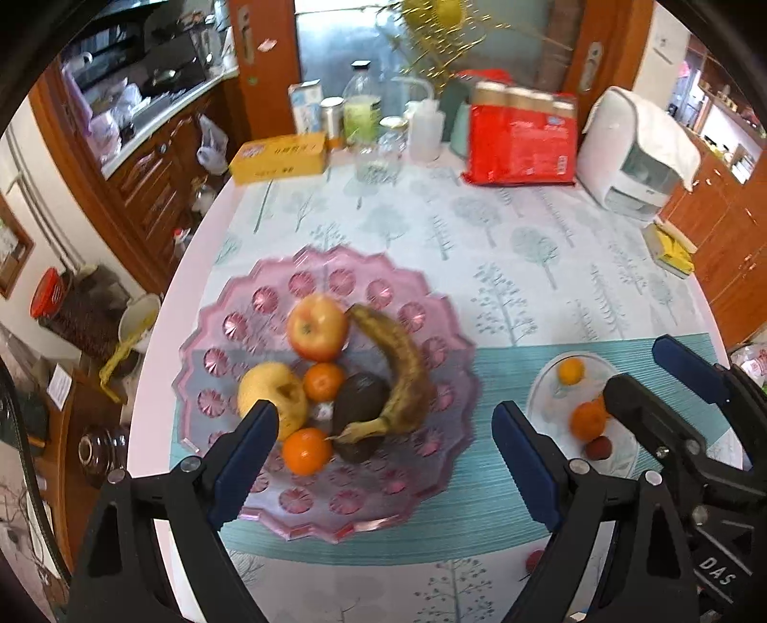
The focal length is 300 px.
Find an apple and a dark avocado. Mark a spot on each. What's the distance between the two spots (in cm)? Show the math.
Apple: at (318, 325), depth ~ 26.0 cm
Dark avocado: at (363, 394), depth ~ 23.8 cm
Offset in the image plane ~ 7.1 cm
Depth offset = 26.0 - 23.8 = 2.2 cm
Total distance = sqrt(offset in the image plane**2 + depth offset**2) = sqrt(7.1**2 + 2.2**2) = 7.4 cm
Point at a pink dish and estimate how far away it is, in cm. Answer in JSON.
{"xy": [240, 331], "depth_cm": 28.5}
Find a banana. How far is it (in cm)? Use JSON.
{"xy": [403, 414], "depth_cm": 21.4}
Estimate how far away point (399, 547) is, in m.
0.22
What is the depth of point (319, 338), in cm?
26.1
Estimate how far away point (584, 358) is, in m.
0.32
